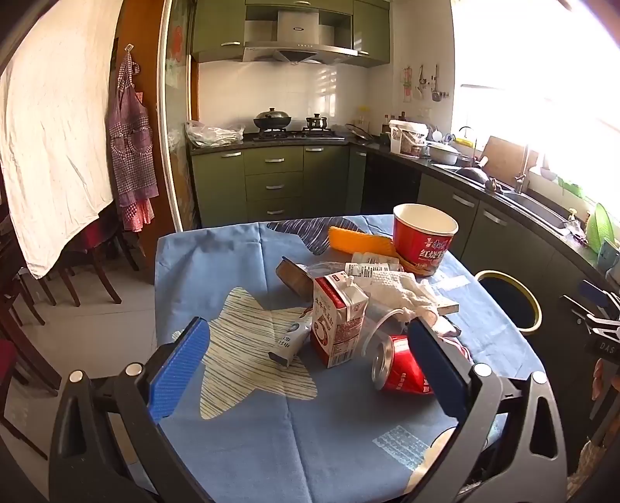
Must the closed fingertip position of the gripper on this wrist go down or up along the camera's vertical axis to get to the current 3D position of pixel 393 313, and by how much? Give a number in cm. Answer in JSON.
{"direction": "down", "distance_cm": 3.5}

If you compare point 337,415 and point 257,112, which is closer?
point 337,415

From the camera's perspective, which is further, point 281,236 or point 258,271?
point 281,236

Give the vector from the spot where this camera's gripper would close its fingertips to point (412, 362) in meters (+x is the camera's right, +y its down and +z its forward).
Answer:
(0.111, 0.080, 0.085)

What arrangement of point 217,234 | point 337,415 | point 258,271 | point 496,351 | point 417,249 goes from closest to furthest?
point 337,415 < point 496,351 < point 417,249 < point 258,271 < point 217,234

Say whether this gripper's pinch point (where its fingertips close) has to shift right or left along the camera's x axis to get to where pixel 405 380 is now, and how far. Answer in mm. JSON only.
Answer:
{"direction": "right", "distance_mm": 103}

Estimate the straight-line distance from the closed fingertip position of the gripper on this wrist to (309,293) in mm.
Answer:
225

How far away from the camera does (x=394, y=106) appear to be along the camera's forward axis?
71.03 inches

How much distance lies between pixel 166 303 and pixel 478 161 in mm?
1632

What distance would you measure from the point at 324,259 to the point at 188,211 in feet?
4.570

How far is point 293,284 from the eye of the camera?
34.2 cm

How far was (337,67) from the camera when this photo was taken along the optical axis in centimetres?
188.4

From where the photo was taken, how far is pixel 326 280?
24.7 cm

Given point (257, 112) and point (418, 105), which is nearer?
point (418, 105)

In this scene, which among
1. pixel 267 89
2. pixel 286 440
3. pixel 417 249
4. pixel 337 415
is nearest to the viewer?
pixel 286 440

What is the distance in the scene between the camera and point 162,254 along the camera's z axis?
1.556ft

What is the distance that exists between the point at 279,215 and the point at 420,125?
1.338 metres

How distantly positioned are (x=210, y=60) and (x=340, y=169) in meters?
1.623

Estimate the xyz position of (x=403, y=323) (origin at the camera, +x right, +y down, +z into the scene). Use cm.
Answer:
(12.4, 9.1, 28.2)

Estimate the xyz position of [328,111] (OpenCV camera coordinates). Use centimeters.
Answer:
(21.4, -146.4, 214.0)

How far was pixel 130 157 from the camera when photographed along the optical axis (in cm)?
89.9

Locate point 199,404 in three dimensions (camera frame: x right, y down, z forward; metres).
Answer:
(-0.128, 0.179, 0.219)

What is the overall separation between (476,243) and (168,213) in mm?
1574

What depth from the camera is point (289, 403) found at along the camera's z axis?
0.235 m

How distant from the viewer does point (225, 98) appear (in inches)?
70.77

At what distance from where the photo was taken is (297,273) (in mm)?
344

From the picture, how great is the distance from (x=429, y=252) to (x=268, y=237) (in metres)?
0.341
